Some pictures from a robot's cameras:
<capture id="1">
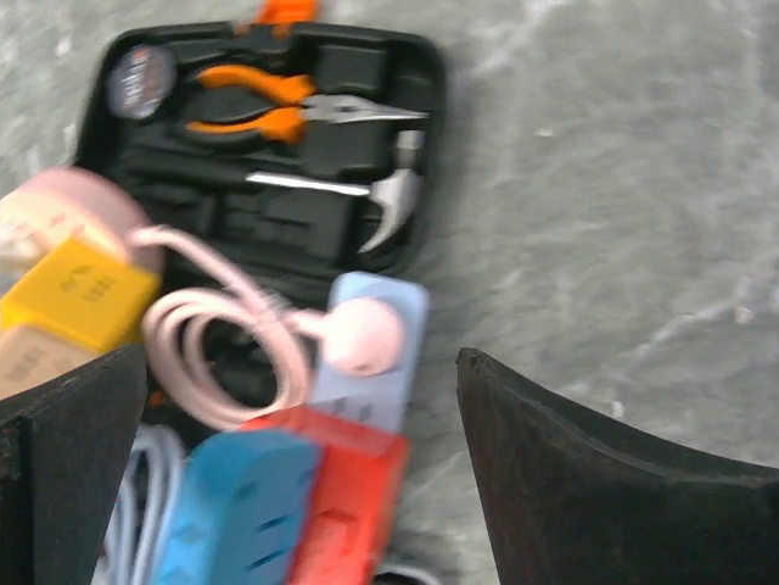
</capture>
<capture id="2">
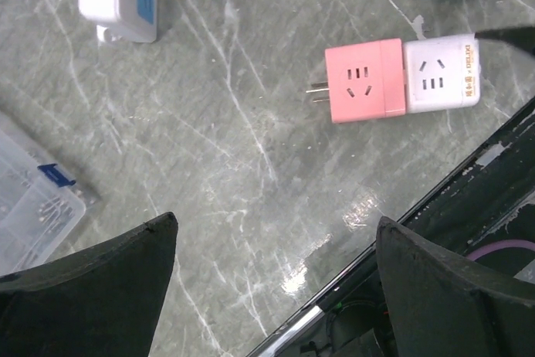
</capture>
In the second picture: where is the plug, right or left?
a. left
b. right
b. right
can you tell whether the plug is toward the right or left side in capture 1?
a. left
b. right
a. left
